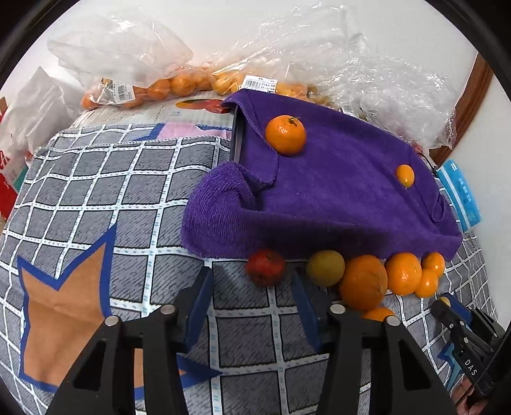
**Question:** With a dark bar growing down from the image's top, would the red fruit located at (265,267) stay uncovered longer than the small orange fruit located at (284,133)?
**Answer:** yes

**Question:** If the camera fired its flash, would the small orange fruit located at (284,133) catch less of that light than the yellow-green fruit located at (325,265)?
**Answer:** yes

